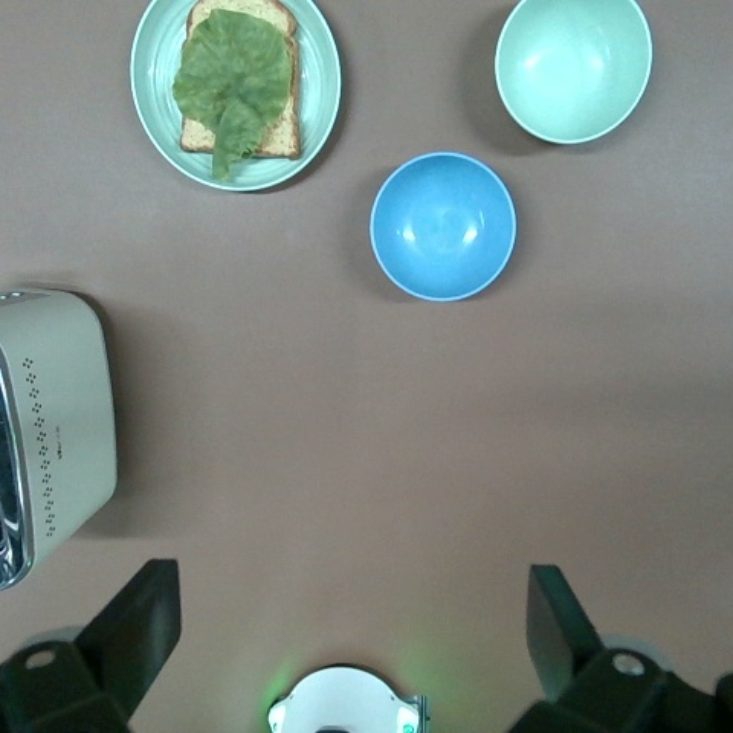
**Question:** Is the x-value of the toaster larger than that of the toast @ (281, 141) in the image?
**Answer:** no

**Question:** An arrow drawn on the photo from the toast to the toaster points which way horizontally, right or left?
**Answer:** left

